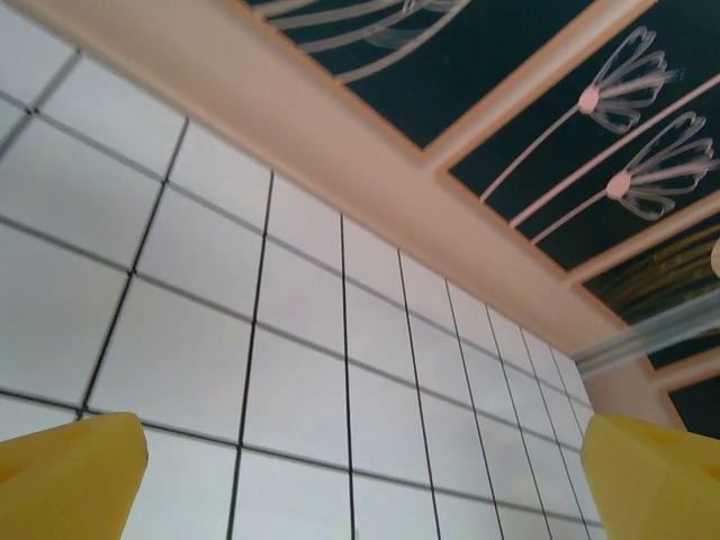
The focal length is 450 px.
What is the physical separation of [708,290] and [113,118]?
921 millimetres

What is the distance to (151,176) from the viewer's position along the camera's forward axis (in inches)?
14.46

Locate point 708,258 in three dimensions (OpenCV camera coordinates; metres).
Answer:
(0.555, -0.023, 0.697)

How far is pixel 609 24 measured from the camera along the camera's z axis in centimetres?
42.4

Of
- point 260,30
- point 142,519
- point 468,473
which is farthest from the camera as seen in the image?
point 468,473

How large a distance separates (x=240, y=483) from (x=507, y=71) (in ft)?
1.465

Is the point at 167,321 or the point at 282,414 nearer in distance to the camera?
the point at 167,321

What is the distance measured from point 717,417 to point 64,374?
35.86 inches

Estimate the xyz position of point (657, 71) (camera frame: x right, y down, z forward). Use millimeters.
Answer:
(315, -211, 462)

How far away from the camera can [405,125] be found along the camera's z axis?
1.631 ft

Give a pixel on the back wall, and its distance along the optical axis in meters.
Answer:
(336, 156), 0.522 meters

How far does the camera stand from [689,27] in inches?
16.94

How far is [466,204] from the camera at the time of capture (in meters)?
0.587

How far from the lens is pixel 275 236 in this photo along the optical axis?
1.433ft

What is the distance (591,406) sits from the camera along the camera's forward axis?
80.1 cm

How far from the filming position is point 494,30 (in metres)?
0.425

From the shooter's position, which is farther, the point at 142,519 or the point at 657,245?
the point at 657,245

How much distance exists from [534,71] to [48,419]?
1.645 feet
